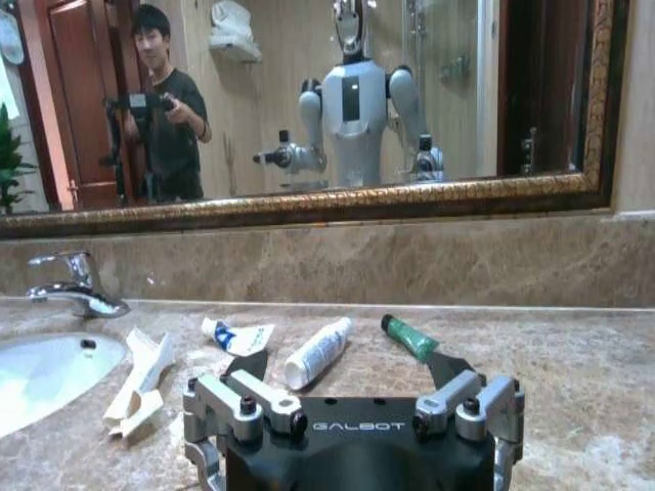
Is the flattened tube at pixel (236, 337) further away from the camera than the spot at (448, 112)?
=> no
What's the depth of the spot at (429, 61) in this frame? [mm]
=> 2860 millimeters
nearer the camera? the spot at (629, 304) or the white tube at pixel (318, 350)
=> the white tube at pixel (318, 350)
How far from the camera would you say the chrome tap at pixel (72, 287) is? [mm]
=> 723 millimeters
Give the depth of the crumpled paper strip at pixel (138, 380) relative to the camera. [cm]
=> 45.7 centimeters
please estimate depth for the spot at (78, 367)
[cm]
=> 59.4 centimeters
